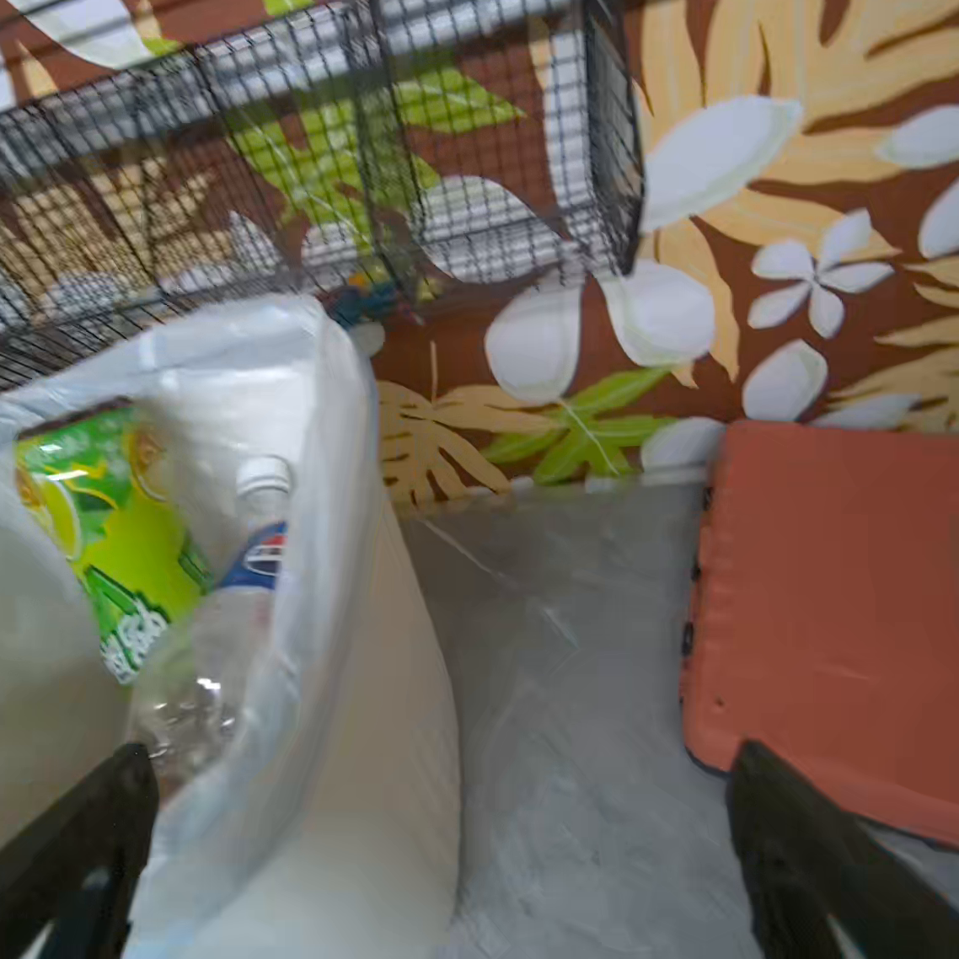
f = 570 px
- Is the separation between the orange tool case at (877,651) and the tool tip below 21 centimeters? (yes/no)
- No
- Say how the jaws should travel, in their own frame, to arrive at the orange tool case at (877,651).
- Right 26.3 centimeters, then down 16.3 centimeters, then forward 19.2 centimeters
